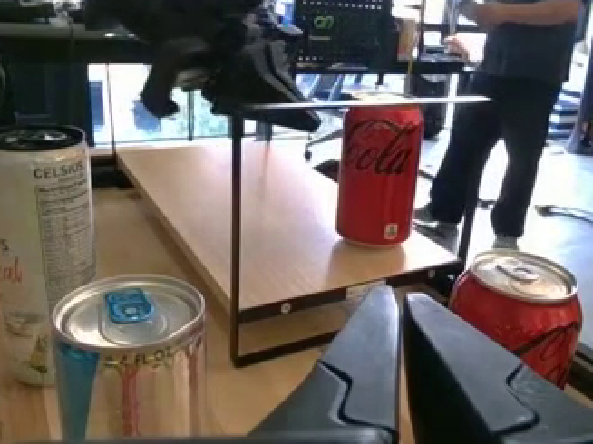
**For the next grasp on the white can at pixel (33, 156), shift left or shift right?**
That's left.

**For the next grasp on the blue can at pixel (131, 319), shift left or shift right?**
That's left.

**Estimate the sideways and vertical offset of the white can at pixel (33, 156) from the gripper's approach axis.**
The sideways and vertical offset from the gripper's axis to the white can at pixel (33, 156) is 18.3 cm left and 2.6 cm down.

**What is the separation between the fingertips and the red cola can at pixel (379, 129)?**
I'd put it at 35.1 cm.

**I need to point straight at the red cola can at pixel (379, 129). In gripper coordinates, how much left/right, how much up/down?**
The gripper should go 0.6 cm right and 4.2 cm down.

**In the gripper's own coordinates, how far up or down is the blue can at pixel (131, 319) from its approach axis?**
The gripper's vertical error to the blue can at pixel (131, 319), expressed in its own frame, is 5.2 cm down.

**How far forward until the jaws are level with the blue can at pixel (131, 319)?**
8.4 cm.

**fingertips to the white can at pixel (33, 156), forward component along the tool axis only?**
20.6 cm from the fingertips.

